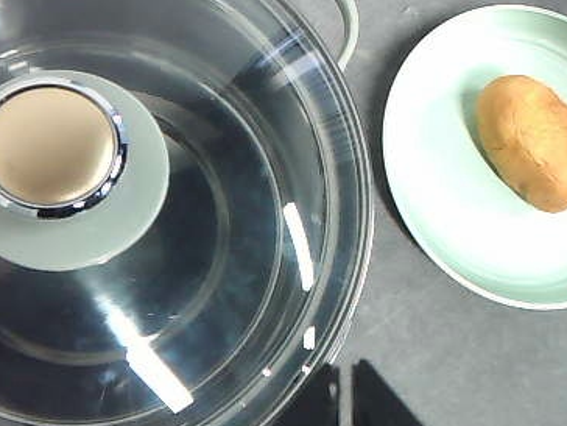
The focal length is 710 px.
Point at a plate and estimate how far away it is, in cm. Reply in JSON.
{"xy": [527, 258], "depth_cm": 47.0}
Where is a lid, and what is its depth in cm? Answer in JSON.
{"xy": [108, 216], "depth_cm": 24.2}
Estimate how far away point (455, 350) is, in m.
0.448
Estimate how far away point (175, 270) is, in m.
0.382
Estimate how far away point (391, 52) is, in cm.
48.0
